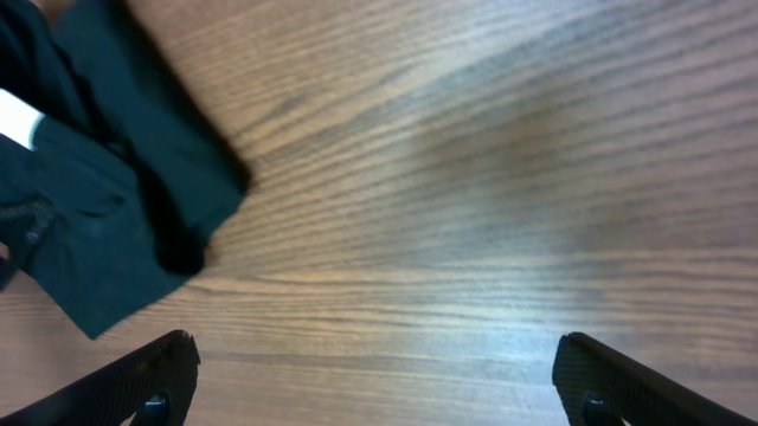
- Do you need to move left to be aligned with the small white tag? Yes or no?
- yes
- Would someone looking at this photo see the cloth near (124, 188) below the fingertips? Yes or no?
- no
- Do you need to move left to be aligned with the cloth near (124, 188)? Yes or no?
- yes
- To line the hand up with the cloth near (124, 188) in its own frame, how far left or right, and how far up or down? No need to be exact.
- left 18 centimetres / down 3 centimetres
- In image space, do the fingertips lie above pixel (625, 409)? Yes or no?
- yes
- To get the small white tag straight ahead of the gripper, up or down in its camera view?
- up
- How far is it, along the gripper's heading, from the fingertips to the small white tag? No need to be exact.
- 20 centimetres
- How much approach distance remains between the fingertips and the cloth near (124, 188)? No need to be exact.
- 19 centimetres
